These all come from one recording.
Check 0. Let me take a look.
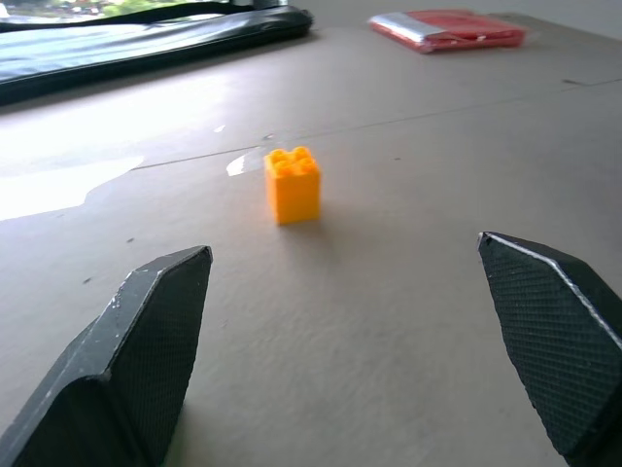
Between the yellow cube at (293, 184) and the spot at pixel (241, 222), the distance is 43 mm.
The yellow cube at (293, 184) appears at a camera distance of 232 mm.
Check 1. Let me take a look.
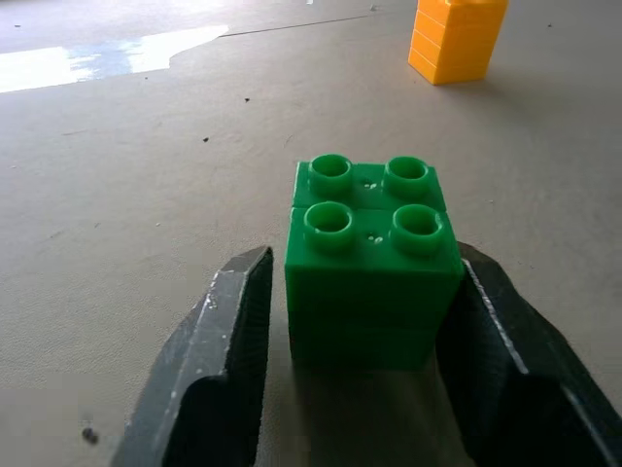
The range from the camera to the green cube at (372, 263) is 73 mm.
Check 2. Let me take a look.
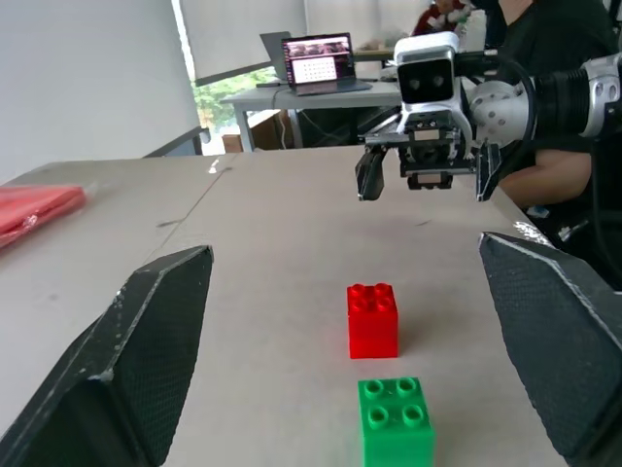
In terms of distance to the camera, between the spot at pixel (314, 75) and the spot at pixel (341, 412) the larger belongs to the spot at pixel (314, 75).
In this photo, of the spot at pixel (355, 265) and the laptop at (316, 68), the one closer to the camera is the spot at pixel (355, 265).
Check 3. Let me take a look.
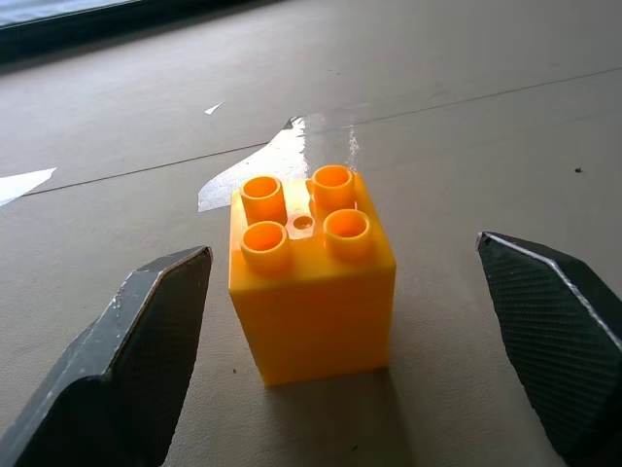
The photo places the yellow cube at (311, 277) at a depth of 74 mm.
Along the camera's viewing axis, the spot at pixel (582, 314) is 62 mm out.
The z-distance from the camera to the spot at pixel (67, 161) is 199 mm.
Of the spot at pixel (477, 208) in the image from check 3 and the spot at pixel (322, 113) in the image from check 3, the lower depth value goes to the spot at pixel (477, 208) in the image from check 3.
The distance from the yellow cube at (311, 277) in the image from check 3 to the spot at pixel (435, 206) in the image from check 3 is 82 mm.
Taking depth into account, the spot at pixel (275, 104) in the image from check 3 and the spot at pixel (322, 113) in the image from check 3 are 33 mm apart.
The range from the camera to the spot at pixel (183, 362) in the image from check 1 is 61 mm.
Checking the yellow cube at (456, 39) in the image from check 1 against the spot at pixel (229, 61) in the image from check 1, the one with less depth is the yellow cube at (456, 39) in the image from check 1.
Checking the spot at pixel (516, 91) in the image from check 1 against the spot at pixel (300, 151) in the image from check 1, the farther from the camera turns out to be the spot at pixel (516, 91) in the image from check 1.
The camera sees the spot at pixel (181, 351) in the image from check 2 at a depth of 78 mm.
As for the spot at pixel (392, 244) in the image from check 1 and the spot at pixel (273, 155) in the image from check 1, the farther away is the spot at pixel (273, 155) in the image from check 1.
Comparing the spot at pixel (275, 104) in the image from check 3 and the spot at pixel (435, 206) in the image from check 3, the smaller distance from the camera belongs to the spot at pixel (435, 206) in the image from check 3.
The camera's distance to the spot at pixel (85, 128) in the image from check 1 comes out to 169 mm.
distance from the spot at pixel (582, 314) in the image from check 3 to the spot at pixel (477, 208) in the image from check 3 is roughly 80 mm
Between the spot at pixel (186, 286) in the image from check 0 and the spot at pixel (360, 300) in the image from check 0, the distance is 124 mm.
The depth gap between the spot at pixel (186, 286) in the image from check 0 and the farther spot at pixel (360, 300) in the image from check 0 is 110 mm.
